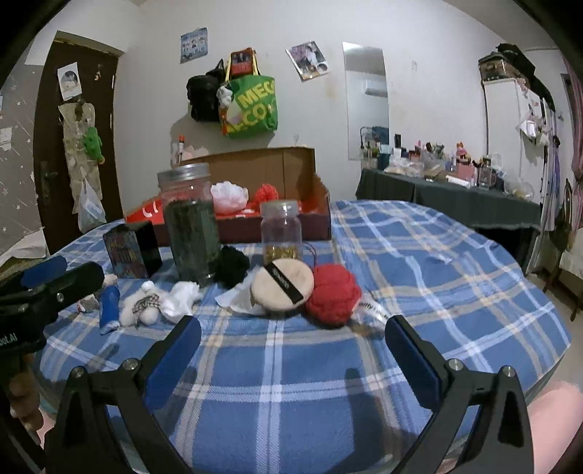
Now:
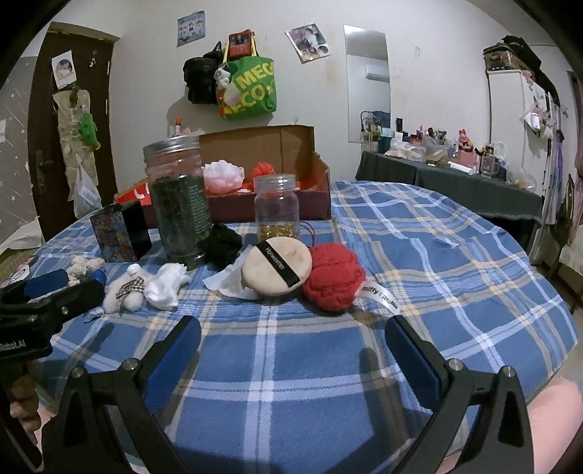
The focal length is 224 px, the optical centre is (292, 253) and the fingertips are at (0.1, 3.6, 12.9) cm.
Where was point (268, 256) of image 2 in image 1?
[274, 276]
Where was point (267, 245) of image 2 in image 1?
[273, 266]
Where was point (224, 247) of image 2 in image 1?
[233, 267]
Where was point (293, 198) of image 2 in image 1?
[296, 222]
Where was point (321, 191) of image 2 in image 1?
[322, 214]
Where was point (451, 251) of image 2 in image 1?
[444, 267]
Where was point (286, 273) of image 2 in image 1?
[291, 292]
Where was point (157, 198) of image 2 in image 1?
[171, 221]
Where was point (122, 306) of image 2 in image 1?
[139, 320]
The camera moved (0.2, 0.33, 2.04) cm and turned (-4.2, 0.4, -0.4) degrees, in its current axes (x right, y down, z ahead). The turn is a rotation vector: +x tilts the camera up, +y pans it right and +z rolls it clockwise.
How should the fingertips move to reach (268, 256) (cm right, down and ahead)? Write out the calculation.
Same point in image 1: (274, 276)
Lens distortion: small
Without the rotation = (274, 276) rotated by (4.2, -0.4, 0.4) degrees = (272, 259)
Disparity in x = 272 - 268 = 4 px, too small to triangulate
Depth ≈ 17.5 cm
Right of the camera = (x - centre x) * depth / focal length = (268 - 292) * 17.5 / 224 = -1.9 cm
Down from the camera = (y - centre y) * depth / focal length = (256 - 253) * 17.5 / 224 = 0.2 cm
From the fingertips = (right, down, depth) - fingertips = (-1.9, 0.2, 17.5) - (0.1, 3.6, 12.9) = (-2.0, -3.4, 4.6) cm
Would closing now pinch that exact spot? no
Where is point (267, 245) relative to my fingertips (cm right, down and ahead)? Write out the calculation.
Same point in image 1: (273, 266)
Lens distortion: small
Without the rotation = (273, 266) rotated by (4.2, -0.4, 0.4) degrees = (271, 249)
Disparity in x = 271 - 267 = 4 px, too small to triangulate
Depth ≈ 18.4 cm
Right of the camera = (x - centre x) * depth / focal length = (267 - 292) * 18.4 / 224 = -2.1 cm
Down from the camera = (y - centre y) * depth / focal length = (245 - 253) * 18.4 / 224 = -0.7 cm
From the fingertips = (right, down, depth) - fingertips = (-2.1, -0.7, 18.4) - (0.1, 3.6, 12.9) = (-2.2, -4.3, 5.5) cm
Would closing now pinch that exact spot? no
